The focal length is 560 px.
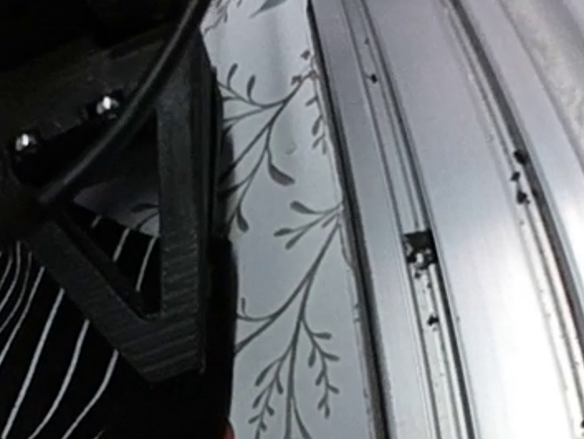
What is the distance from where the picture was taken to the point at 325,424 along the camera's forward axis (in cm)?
12.4

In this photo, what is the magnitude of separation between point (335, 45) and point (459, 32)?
41 mm

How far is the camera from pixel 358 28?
179 mm

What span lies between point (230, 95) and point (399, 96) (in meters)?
0.059

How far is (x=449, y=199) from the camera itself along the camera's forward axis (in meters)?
0.139

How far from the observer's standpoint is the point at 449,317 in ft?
0.414

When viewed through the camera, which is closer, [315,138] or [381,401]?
[381,401]

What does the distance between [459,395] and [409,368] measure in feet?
0.043

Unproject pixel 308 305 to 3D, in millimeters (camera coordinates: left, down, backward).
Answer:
(-4, 21, -140)

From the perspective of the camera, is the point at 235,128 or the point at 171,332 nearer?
the point at 171,332

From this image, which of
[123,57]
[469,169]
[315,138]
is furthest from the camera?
[315,138]

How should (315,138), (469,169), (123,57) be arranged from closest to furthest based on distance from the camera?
(123,57), (469,169), (315,138)

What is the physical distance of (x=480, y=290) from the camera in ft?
0.409

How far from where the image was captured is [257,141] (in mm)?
172

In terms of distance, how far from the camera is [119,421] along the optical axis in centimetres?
13.4

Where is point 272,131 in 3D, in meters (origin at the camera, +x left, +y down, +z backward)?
(0.006, -0.027, -0.171)

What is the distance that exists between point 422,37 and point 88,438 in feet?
0.497

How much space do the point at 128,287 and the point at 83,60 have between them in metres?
0.053

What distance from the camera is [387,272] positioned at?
136mm

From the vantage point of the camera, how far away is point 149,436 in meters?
0.129

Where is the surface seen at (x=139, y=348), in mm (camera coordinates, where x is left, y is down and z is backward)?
(34, 29, -122)

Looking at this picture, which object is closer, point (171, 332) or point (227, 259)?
point (171, 332)

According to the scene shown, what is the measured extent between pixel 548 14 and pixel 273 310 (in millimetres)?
119
